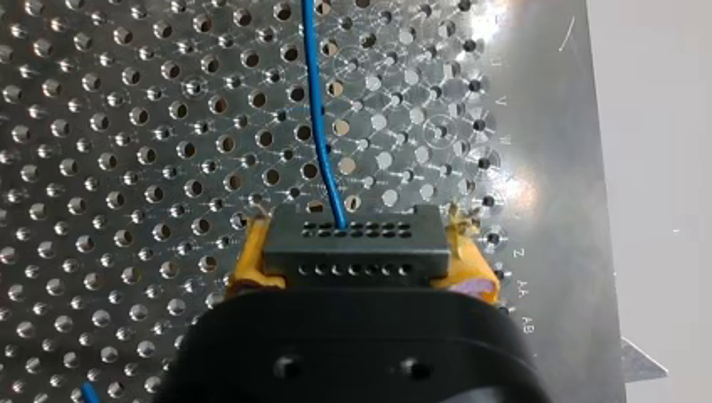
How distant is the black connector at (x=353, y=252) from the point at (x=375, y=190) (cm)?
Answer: Somewhere around 15.2 centimetres.
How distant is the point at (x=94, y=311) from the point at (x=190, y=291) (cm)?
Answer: Somewhere around 5.1 centimetres.
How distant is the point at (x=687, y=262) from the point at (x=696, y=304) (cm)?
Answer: Somewhere around 2.6 centimetres.
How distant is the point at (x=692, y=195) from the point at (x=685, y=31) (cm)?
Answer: Somewhere around 8.9 centimetres.
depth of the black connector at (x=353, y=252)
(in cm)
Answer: Approximately 11.3 centimetres.
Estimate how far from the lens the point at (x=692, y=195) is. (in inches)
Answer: Depth: 10.9 inches.
